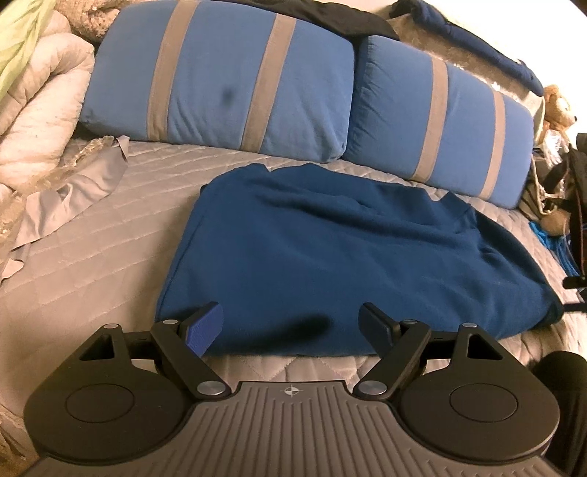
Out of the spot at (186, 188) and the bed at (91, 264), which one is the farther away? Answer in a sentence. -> In this photo, of the spot at (186, 188) and the bed at (91, 264), the more distant one is the spot at (186, 188).
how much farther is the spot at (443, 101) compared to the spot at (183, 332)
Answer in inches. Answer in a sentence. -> The depth of the spot at (443, 101) exceeds that of the spot at (183, 332) by 15.3 inches.
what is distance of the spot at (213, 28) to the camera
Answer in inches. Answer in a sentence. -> Measured from the camera, the spot at (213, 28) is 14.9 inches away.
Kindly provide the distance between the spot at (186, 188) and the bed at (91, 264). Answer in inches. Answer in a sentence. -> The 3D distance between the spot at (186, 188) and the bed at (91, 264) comes to 7.5 inches.
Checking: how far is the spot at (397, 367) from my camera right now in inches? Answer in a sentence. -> The depth of the spot at (397, 367) is 2.6 inches.
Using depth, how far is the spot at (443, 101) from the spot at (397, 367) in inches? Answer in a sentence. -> The spot at (443, 101) and the spot at (397, 367) sit about 24.7 inches from each other.
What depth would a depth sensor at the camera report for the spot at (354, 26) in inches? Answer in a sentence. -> The distance from the camera to the spot at (354, 26) comes out to 17.7 inches.
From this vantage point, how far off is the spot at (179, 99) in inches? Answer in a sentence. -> The picture puts the spot at (179, 99) at a depth of 16.5 inches.
